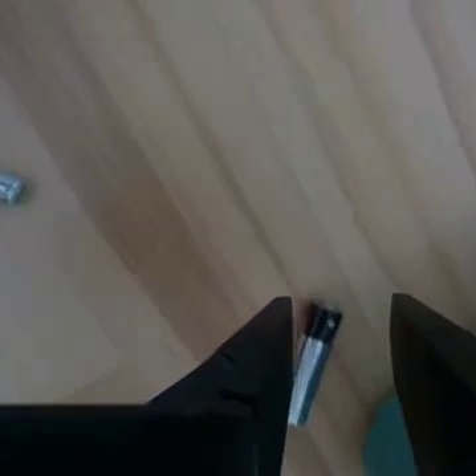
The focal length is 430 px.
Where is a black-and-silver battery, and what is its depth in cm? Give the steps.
Pixel: (326, 317)
Endpoints: (299, 425), (327, 306)
Size in pixels = sqrt((327 - 299)**2 + (425 - 306)**2) = 122 px
Real size ~ 5.1 cm
Distance = focal length * real size / size in pixels = 430 * 5.1 / 122 = 18.0 cm
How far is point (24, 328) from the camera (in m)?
0.155
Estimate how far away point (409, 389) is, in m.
0.086
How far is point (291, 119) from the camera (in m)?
0.163
